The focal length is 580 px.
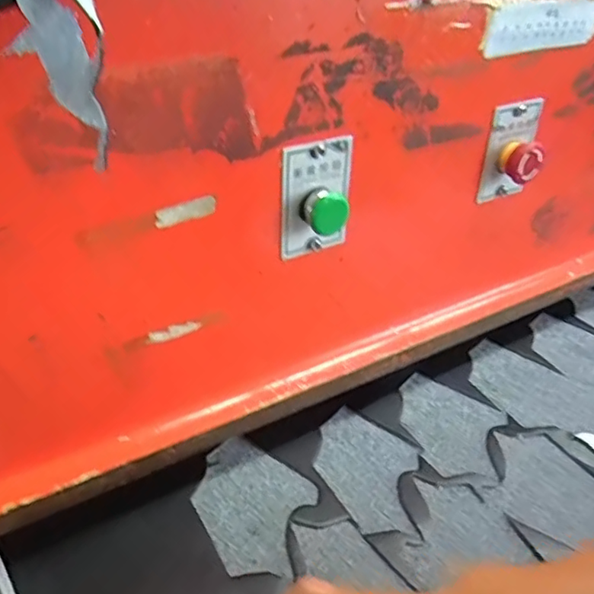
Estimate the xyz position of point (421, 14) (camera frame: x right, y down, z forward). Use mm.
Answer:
(87, -198, 406)

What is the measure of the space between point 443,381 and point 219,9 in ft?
1.449

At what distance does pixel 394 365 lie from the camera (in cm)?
56.8

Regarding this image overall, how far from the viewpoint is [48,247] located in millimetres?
350

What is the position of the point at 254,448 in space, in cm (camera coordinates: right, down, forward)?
(-4.0, 14.2, 54.3)

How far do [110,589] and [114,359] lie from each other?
0.172 metres

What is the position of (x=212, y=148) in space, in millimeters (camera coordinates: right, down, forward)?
(-55, -97, 374)

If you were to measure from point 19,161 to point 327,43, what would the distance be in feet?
0.684

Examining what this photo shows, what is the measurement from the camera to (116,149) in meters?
0.339

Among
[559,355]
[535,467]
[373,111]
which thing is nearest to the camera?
[373,111]

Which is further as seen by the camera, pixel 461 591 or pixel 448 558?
pixel 448 558

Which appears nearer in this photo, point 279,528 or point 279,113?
point 279,113

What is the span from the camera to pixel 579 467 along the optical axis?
0.536m

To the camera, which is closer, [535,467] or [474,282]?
[535,467]

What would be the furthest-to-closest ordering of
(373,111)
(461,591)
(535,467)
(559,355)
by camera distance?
(559,355) → (535,467) → (373,111) → (461,591)

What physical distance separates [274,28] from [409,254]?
416 mm

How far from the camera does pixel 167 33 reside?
32.3cm

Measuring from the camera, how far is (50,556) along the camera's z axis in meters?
0.437

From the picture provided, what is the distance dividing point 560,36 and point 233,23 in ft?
1.013

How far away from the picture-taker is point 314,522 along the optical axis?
0.481m

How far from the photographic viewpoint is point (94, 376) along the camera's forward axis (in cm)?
41.0

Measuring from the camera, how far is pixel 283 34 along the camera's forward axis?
1.180ft

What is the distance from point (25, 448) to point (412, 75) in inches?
15.31
